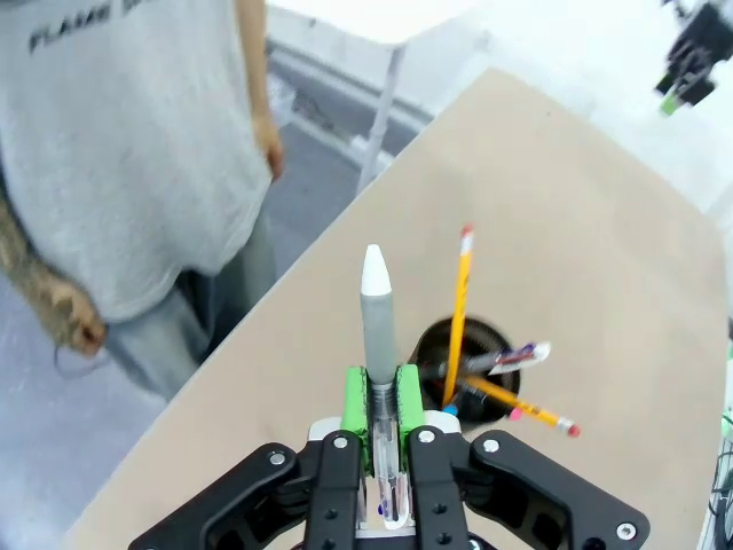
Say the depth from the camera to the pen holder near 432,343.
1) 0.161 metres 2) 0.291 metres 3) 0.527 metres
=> 2
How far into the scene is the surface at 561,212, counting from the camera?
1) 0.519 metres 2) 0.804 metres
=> 1
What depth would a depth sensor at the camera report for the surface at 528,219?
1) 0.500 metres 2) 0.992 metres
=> 1
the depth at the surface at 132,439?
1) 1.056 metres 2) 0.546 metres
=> 1
